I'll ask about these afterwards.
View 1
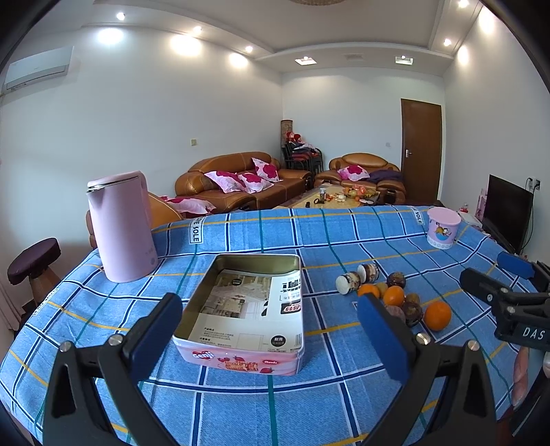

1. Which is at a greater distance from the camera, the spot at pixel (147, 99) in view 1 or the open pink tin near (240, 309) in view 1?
The spot at pixel (147, 99) in view 1
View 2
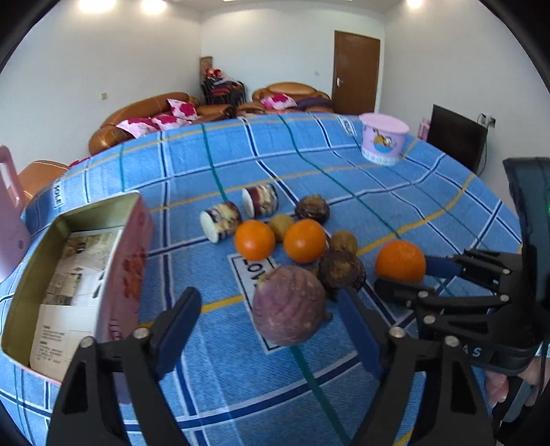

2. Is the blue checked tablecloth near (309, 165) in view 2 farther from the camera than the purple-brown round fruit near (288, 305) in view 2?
Yes
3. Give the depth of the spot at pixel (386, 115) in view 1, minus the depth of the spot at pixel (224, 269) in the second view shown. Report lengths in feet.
9.9ft
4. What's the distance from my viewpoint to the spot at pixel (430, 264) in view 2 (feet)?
Around 0.5ft
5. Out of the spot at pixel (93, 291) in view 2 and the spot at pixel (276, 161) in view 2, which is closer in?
The spot at pixel (93, 291) in view 2
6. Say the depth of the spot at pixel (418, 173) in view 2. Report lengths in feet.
Around 1.1ft
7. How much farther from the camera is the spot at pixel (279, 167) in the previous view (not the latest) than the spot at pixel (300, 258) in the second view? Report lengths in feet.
11.8ft
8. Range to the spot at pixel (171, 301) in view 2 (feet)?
Around 0.5ft
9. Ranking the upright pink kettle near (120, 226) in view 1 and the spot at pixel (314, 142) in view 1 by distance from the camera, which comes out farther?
The spot at pixel (314, 142) in view 1
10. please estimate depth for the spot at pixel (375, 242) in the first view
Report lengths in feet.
Around 1.6ft
